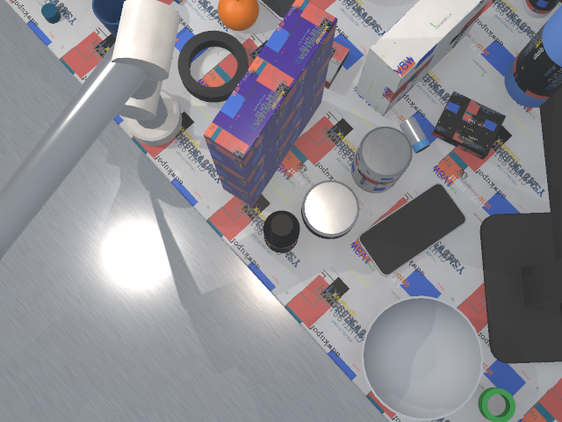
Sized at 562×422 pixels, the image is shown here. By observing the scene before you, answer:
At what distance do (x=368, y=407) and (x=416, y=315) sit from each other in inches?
31.55

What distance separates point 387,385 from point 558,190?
1.185ft

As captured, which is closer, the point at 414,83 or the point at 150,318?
the point at 414,83

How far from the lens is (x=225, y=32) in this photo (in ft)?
3.468

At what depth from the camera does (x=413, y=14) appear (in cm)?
91.3

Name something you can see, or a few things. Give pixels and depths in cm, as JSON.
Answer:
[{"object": "battery", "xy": [414, 134], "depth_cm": 103.0}, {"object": "box", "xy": [468, 125], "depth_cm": 103.2}]

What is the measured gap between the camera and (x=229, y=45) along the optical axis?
3.457ft

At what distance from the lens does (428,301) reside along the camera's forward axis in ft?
3.156

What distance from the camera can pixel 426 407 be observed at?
3.131 ft

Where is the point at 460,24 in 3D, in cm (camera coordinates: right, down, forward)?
(24.6, -25.6, 93.4)

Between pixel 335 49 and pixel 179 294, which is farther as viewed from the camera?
pixel 179 294

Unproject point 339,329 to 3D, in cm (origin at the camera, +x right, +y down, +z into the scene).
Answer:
(8.6, 17.4, 100.4)

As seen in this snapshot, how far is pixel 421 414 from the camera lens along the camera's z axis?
93.8cm

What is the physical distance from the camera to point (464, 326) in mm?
961

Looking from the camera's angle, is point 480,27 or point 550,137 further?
point 480,27

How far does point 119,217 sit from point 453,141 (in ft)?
3.375

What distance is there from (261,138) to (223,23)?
358 millimetres

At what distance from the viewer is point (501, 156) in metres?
1.051
